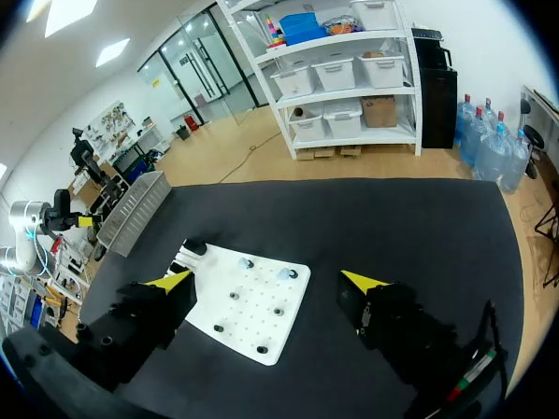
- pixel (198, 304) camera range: 29.8 cm.
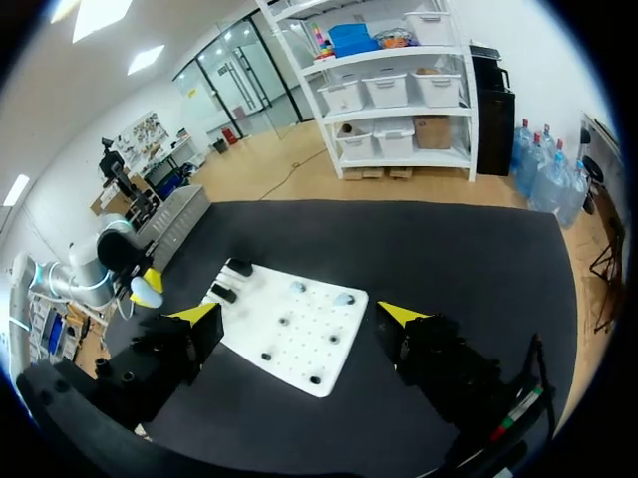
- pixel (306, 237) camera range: 40.2 cm.
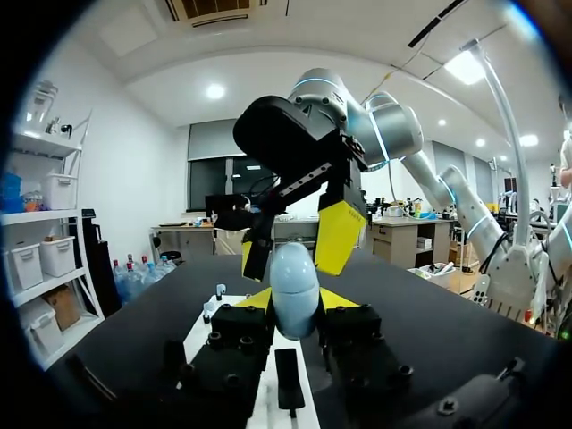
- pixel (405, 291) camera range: 32.3 cm.
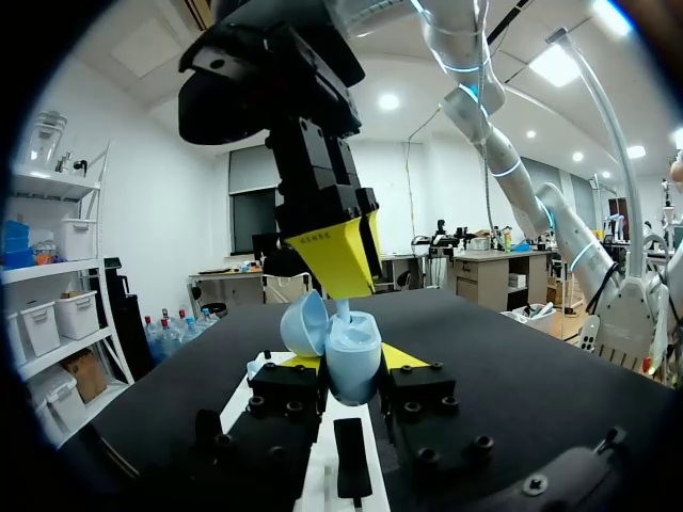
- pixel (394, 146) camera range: 276.4 cm.
